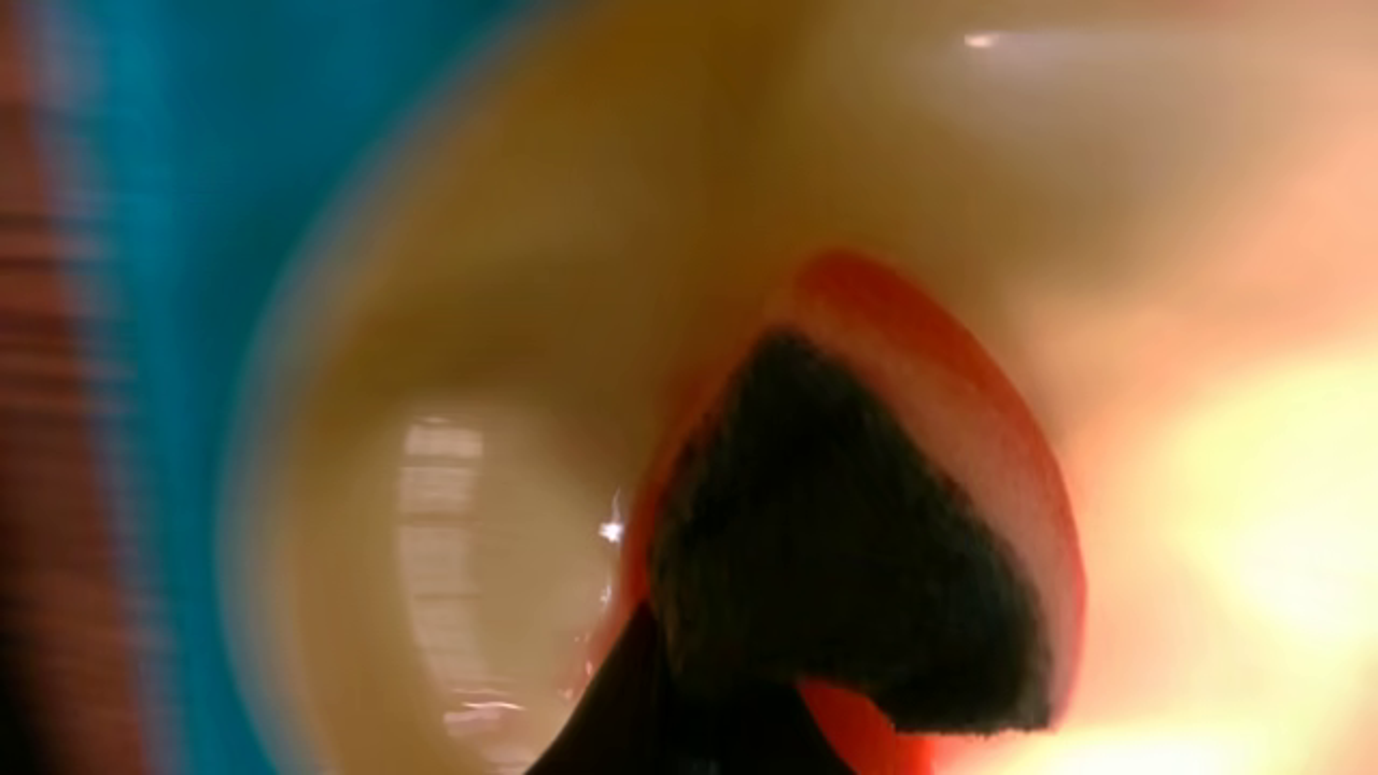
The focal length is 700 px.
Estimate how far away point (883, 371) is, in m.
0.084
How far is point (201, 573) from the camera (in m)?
0.110
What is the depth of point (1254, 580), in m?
0.093
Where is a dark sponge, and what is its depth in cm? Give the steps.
Pixel: (834, 573)
Opposite edges: (666, 499), (1012, 559)
Size in the image = √((1012 − 666)² + (559 − 499)²) = 351 px
Actual size ≈ 4.5 cm
Distance from the camera = focal length × actual size / size in the image = 700 × 4.5 / 351 = 9.0 cm
